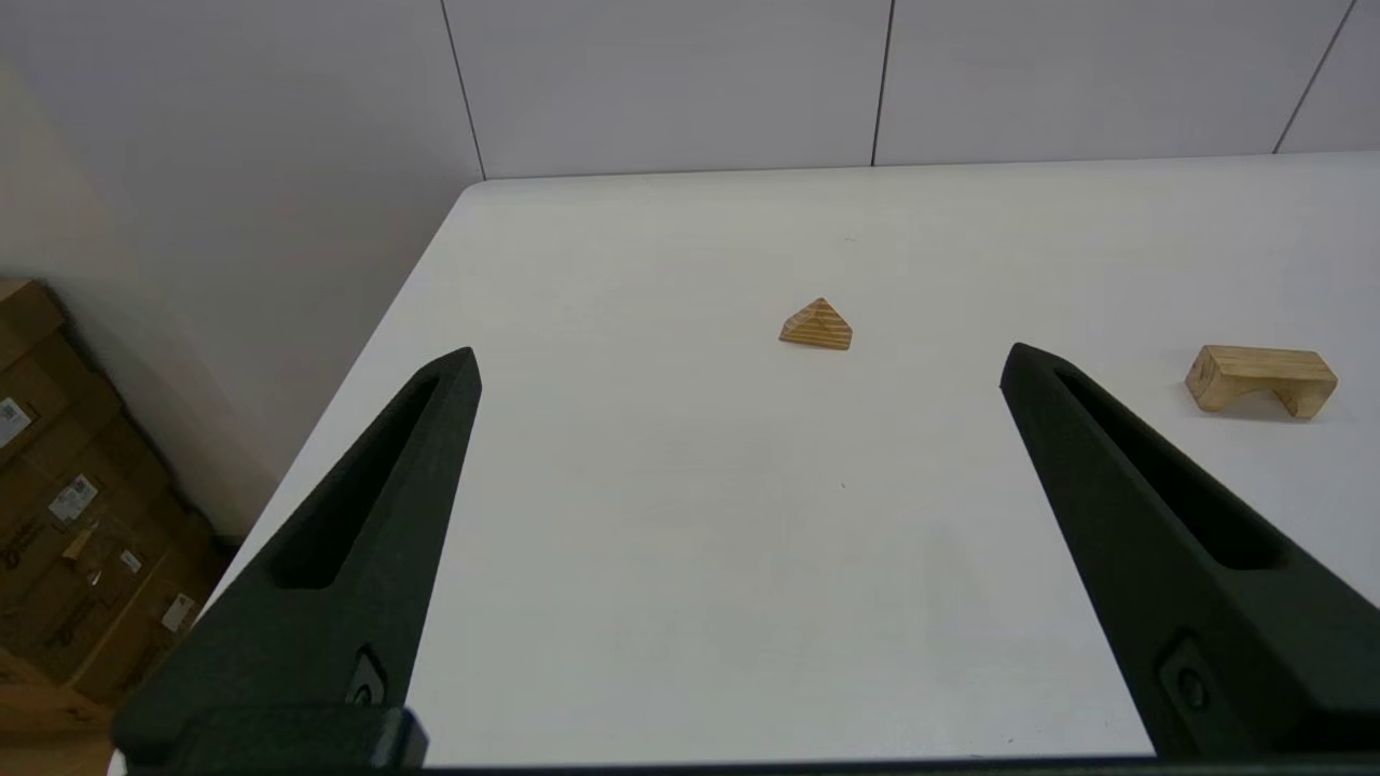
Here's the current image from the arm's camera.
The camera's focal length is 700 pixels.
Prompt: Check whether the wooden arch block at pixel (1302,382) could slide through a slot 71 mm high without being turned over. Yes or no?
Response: Yes

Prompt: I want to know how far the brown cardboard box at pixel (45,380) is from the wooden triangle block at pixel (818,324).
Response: 1015 mm

